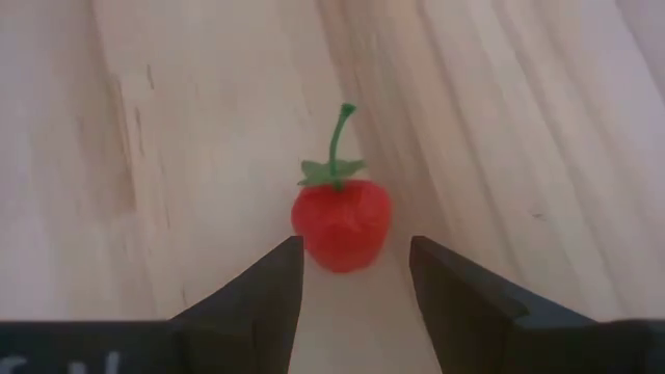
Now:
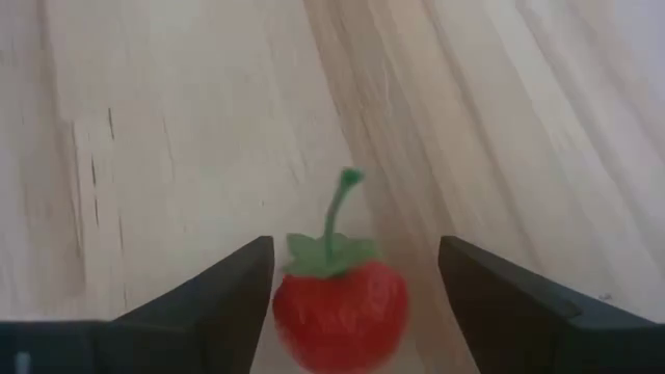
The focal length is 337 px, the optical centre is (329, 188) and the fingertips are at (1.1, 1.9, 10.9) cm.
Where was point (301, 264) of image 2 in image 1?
[312, 179]
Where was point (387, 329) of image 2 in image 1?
[375, 230]
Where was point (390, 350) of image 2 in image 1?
[378, 246]
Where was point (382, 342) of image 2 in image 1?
[372, 239]
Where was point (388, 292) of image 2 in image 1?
[376, 202]
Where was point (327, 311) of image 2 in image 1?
[332, 213]
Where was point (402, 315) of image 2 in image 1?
[387, 220]
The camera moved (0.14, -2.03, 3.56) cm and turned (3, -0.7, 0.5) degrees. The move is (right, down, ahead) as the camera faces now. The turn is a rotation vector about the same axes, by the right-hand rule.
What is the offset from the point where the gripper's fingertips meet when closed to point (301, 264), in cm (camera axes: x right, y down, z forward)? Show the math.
Match in image 1: (312, 179)
Lens distortion: small
With the camera's turn undone = (312, 179) rotated by (-3, 0.7, -0.5) degrees = (316, 197)
Disparity in y = 197 - 264 = -67 px
Pixels from centre = 197 - 188 = 9 px
Depth = (focal length * move down - pixels from centre * move ahead) / disparity = (337 * (-2.03) - 9 * 3.56) / (-67) = (-684.11 - 32.04) / (-67) = -716.15 / (-67) = 10.7 cm
Right of the camera = (x - centre x) * depth / focal length = (301 - 329) * 10.7 / 337 = -0.9 cm
Down from the camera = (y - centre y) * depth / focal length = (264 - 188) * 10.7 / 337 = 2.4 cm
Offset = (right, down, depth) - fingertips = (-0.9, 2.4, 10.7) - (1.1, 1.9, 10.9) = (-2.0, 0.5, -0.2) cm
Between the fingers? yes
